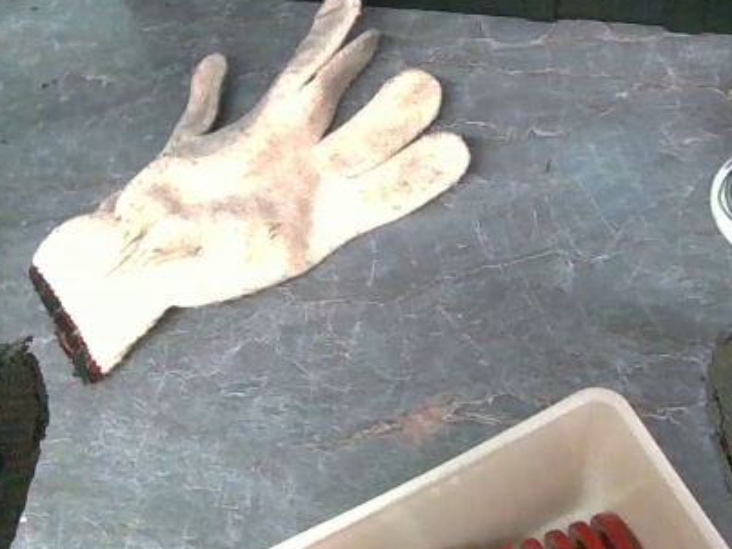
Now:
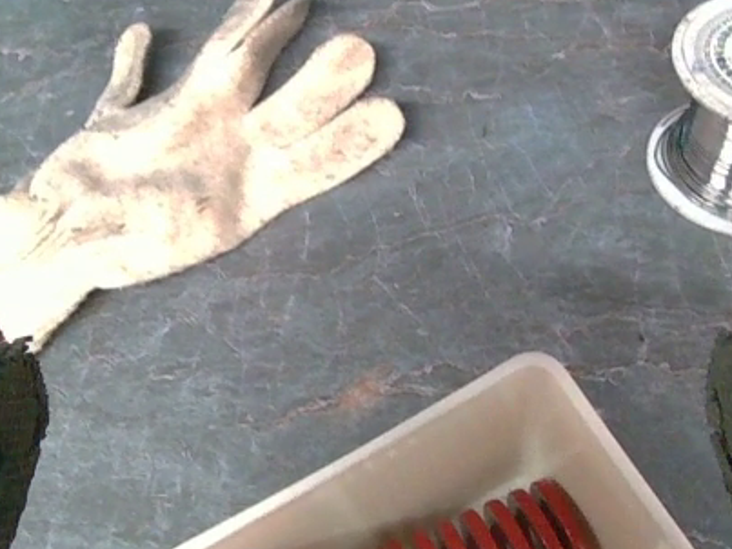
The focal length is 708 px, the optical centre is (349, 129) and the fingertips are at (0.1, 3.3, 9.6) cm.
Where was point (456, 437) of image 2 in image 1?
[519, 467]
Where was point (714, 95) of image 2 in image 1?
out of view
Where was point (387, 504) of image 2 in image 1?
[451, 529]
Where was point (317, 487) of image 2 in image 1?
[382, 509]
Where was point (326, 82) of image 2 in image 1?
[393, 116]
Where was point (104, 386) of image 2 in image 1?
[179, 399]
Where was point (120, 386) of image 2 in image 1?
[194, 400]
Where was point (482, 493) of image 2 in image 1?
[543, 523]
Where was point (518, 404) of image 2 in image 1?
[581, 438]
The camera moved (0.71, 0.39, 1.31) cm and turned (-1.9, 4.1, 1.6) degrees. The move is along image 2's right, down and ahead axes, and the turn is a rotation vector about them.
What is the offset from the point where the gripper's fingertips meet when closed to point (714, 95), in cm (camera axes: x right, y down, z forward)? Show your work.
Match in image 1: out of view, so can't triangulate
Estimated depth: about 22.1 cm
Right of the camera = (x - centre x) * depth / focal length = (714 - 349) * 22.1 / 708 = 11.4 cm
Down from the camera = (y - centre y) * depth / focal length = (95 - 129) * 22.1 / 708 = -1.1 cm
From the fingertips = (right, down, depth) - fingertips = (11.4, -1.1, 22.1) - (0.1, 3.3, 9.6) = (11.3, -4.4, 12.5) cm
Would closing now pinch that exact spot? no
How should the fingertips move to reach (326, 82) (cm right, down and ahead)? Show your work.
Match in image 1: (393, 116)
Lens distortion: small
Corrected for the turn = (393, 116) rotated by (1.9, -4.1, -1.6) degrees = (342, 92)
Parallax in x = 342 - 326 = 16 px
Pixels from centre = 342 - 349 = -7 px
Depth = (focal length * move right - pixels from centre * move ahead) / parallax = (708 * 0.71 - (-7) * 1.31) / 16 = (502.68 - (-9.17)) / 16 = 511.85 / 16 = 32.0 cm
Right of the camera = (x - centre x) * depth / focal length = (326 - 349) * 32.0 / 708 = -1.0 cm
Down from the camera = (y - centre y) * depth / focal length = (82 - 129) * 32.0 / 708 = -2.1 cm
From the fingertips = (right, down, depth) - fingertips = (-1.0, -2.1, 32.0) - (0.1, 3.3, 9.6) = (-1.1, -5.4, 22.4) cm
Would closing now pinch that exact spot? no
